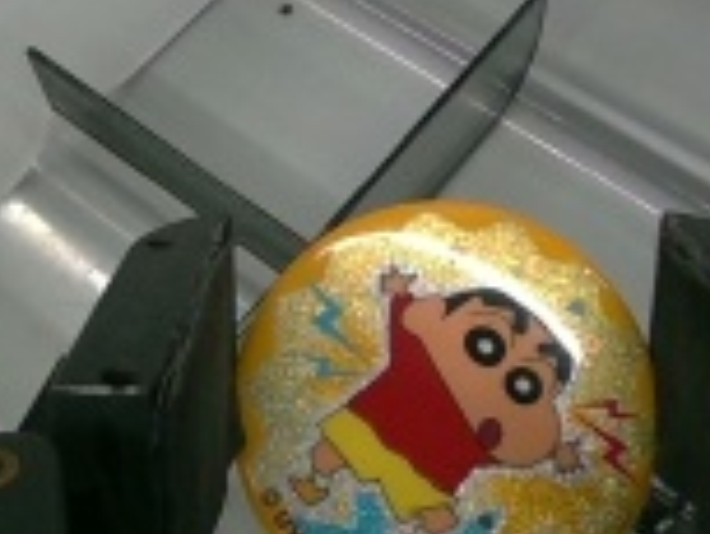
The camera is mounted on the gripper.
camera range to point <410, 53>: 18 cm
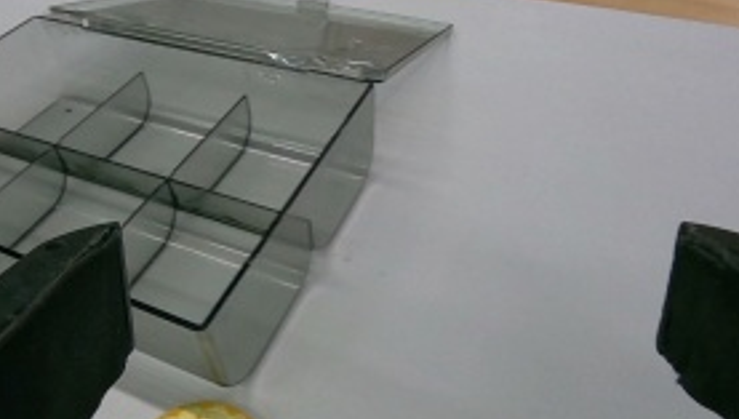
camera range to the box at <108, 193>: 24 cm
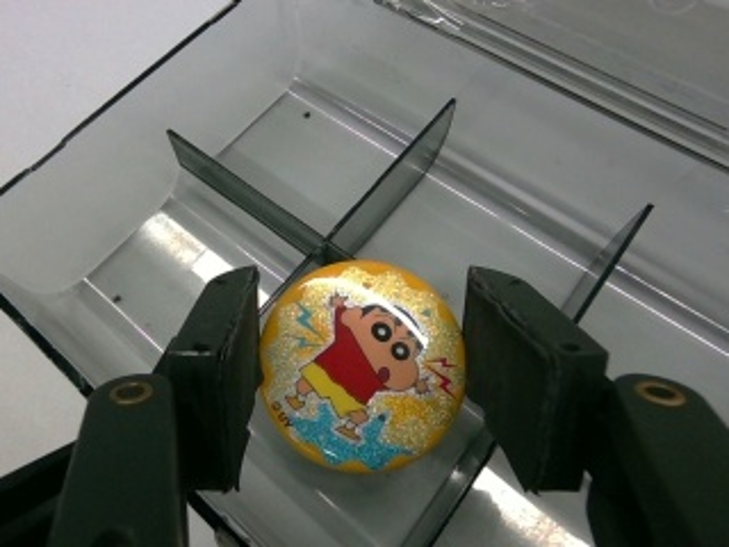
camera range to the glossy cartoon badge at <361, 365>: 9 cm
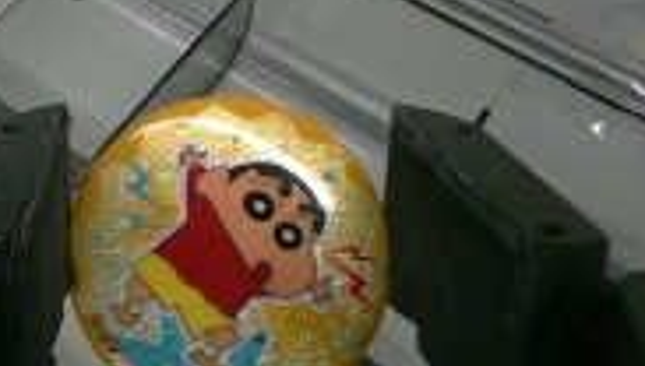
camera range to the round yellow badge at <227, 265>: 9 cm
